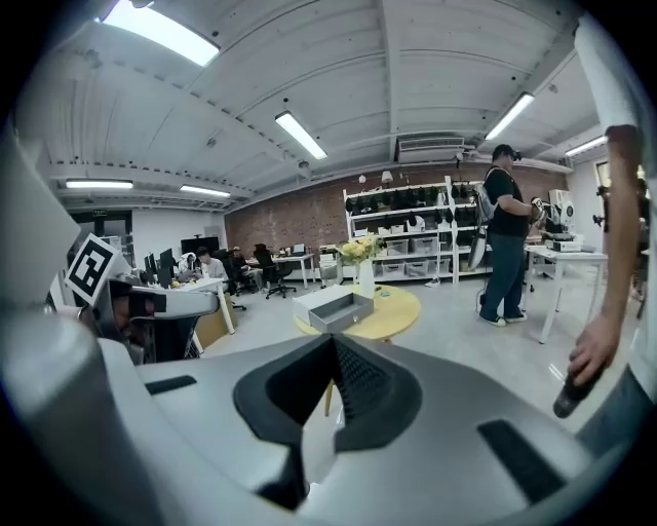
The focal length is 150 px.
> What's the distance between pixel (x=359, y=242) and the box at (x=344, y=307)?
Straight-line distance, pixel (x=359, y=242) to the box at (x=344, y=307): 1.0 ft.
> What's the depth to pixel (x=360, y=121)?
Pixel (x=360, y=121) appears at a camera distance of 6.4 ft.
